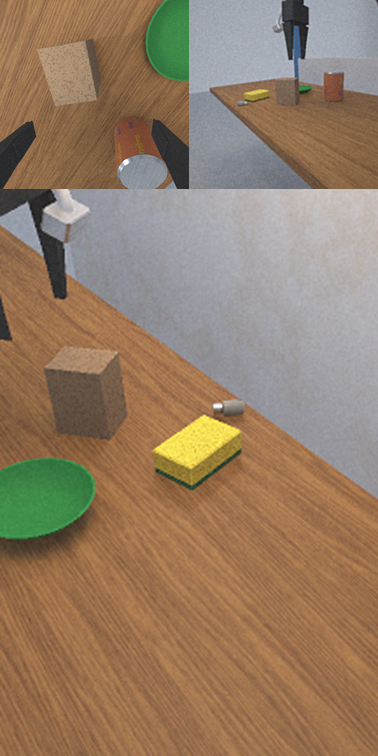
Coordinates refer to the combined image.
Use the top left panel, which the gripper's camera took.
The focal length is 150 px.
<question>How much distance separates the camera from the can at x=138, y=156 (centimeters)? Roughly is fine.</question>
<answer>20 cm</answer>
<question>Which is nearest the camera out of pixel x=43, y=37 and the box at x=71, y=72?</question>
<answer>The box at x=71, y=72</answer>
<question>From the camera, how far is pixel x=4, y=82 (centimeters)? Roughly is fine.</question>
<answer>30 cm</answer>
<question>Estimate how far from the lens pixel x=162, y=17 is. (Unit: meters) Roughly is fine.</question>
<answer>0.22 m</answer>
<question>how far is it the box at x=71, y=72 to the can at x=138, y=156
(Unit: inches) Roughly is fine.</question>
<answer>6 in</answer>
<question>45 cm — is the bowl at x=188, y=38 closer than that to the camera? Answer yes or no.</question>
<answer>Yes</answer>
